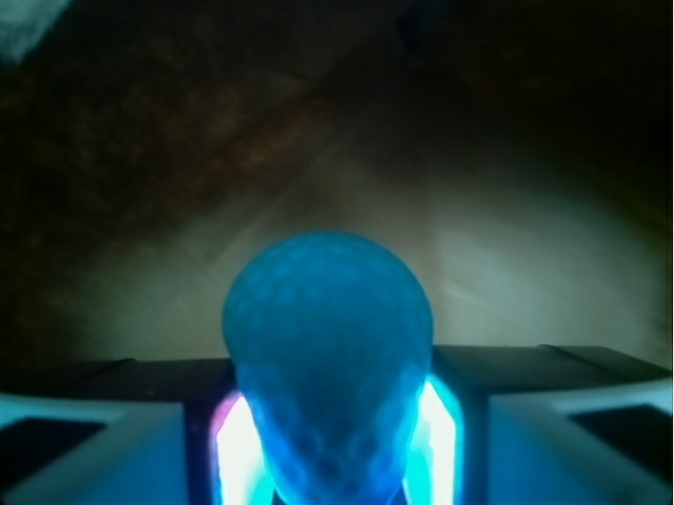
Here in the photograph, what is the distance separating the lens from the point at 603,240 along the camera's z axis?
0.088 metres

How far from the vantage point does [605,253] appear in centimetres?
8.7

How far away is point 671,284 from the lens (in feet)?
0.268

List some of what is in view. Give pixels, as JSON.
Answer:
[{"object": "blue ball", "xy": [328, 316]}]
